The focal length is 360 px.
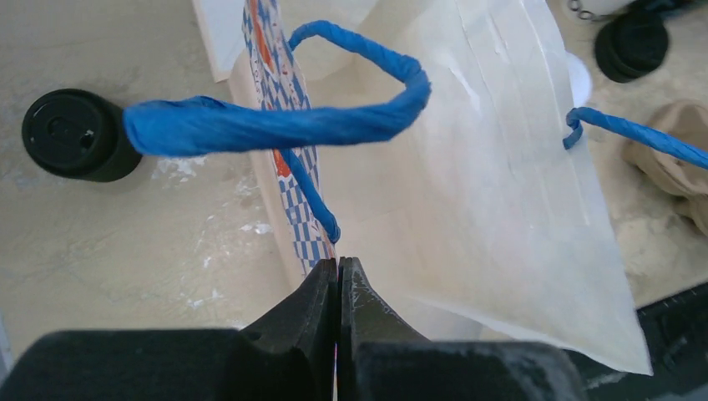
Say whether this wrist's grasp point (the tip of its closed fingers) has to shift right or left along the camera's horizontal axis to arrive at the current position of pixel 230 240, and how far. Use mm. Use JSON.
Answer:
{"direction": "left", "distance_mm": 144}

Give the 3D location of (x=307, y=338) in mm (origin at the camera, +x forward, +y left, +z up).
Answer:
(70, 10, -26)

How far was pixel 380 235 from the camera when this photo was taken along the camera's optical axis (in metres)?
0.440

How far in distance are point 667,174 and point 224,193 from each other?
0.552m

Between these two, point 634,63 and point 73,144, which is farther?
point 634,63

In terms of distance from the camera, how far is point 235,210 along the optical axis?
16.60 inches

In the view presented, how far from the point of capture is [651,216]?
500 mm

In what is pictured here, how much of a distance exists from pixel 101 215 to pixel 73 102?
0.415ft

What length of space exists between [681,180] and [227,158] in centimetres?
56.5

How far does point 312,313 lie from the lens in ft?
0.284

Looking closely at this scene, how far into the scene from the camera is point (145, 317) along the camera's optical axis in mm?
403

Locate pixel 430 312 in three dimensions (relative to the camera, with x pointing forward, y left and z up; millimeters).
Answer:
(440, -87, -133)

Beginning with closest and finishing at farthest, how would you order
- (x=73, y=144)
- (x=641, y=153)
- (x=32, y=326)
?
(x=73, y=144), (x=32, y=326), (x=641, y=153)

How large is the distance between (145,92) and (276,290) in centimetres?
27.6

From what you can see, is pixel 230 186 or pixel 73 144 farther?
pixel 230 186

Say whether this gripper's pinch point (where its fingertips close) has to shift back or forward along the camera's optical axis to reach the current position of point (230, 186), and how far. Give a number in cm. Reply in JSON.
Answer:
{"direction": "forward", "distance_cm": 27.3}

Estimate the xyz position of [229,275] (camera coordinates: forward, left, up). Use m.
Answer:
(0.417, 0.152, -0.083)

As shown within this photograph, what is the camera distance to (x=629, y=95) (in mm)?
502

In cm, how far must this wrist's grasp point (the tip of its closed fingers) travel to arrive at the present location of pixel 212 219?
31.5

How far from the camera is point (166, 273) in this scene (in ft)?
1.338

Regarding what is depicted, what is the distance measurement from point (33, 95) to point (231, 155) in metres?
0.223

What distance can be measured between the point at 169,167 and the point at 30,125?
12.4cm

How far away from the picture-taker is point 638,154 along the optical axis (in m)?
0.463

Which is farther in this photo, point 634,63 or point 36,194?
point 634,63

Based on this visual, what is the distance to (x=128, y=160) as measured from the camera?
0.387m

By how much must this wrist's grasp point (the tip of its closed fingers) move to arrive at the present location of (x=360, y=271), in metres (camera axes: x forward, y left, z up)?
(-0.025, -0.008, 0.002)

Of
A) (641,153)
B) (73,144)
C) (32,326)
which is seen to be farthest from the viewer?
(641,153)
